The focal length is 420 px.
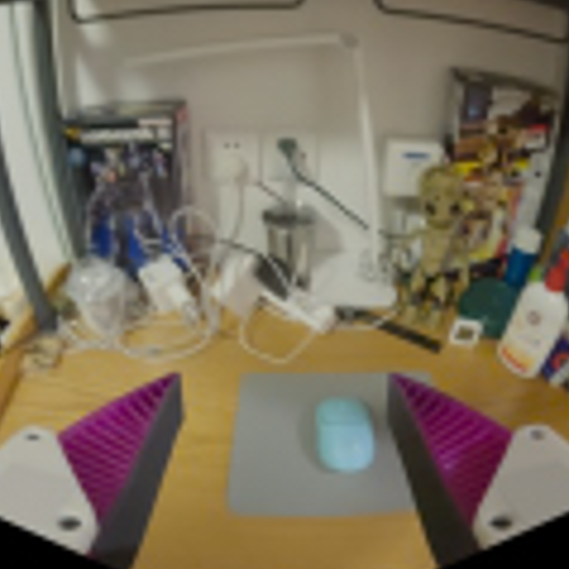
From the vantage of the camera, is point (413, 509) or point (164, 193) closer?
point (413, 509)

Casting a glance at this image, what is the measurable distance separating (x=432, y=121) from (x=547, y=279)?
1.036 ft

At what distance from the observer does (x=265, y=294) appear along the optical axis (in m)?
0.664

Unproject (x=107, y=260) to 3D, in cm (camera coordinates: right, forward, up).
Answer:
(-31.0, 69.1, 3.4)

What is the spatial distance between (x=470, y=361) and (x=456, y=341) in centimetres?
4.1

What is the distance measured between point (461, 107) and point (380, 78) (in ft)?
0.438

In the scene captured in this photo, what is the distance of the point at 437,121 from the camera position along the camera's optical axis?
61.1cm

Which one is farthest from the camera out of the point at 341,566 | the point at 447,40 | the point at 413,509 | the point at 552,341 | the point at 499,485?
the point at 447,40

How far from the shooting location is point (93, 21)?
41.6cm

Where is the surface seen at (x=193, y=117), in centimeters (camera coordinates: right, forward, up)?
(-14.5, 61.4, 26.1)

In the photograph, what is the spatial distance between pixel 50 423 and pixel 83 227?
33.7cm

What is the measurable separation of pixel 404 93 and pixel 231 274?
0.386m

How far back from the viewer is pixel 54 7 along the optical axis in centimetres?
48.5

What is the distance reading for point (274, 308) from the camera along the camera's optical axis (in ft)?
2.225

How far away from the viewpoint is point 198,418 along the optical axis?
511 mm

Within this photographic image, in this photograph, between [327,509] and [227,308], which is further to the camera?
[227,308]

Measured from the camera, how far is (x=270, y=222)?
0.640 m

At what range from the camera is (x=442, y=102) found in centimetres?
59.1

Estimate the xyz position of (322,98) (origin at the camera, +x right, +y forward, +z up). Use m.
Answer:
(0.060, 0.594, 0.283)

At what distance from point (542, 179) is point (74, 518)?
74.1cm

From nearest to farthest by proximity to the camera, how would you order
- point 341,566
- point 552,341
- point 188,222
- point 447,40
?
point 341,566
point 552,341
point 447,40
point 188,222

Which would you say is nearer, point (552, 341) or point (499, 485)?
point (499, 485)

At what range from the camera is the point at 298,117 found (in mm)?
613
